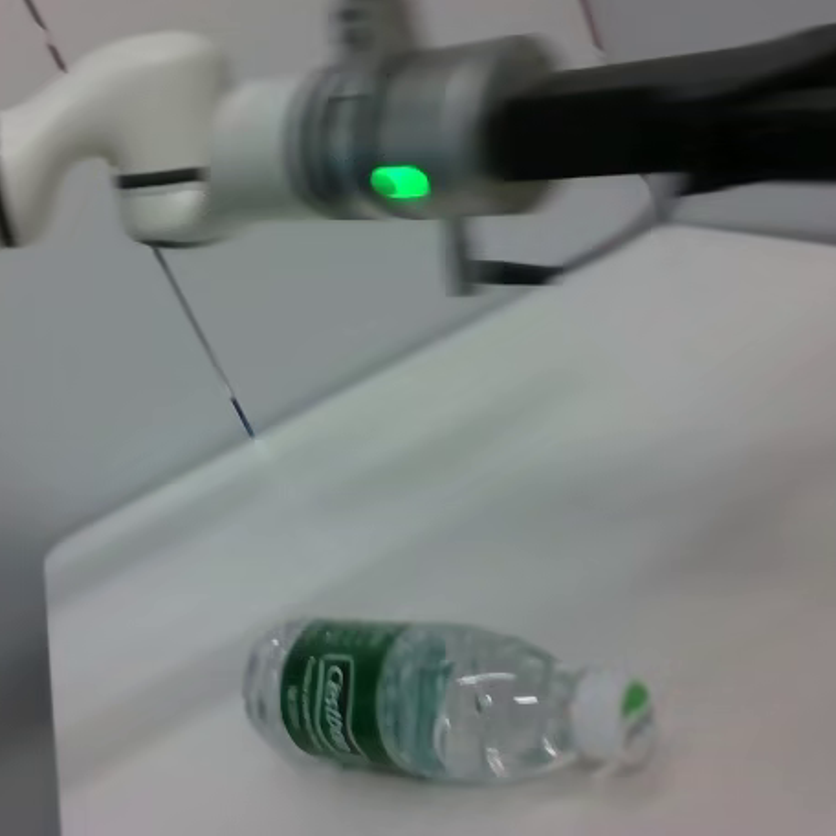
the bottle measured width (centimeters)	6.1
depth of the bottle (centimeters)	42.7
